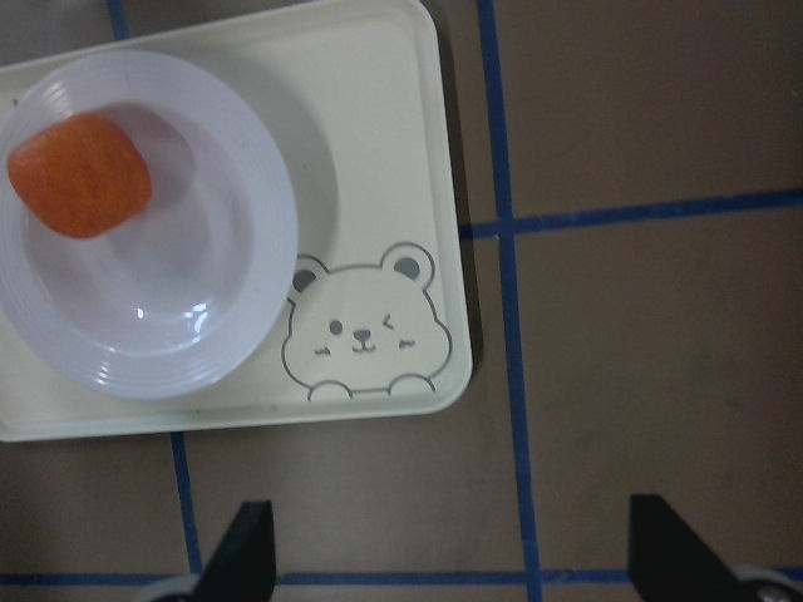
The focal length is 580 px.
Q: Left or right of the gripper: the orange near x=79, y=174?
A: Left.
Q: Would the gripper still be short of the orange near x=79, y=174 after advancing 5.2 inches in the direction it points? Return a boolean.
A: True
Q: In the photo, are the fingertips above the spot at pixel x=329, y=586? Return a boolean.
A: True.
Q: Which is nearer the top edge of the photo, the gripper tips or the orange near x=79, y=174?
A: The orange near x=79, y=174.
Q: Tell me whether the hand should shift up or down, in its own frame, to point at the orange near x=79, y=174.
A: Up.
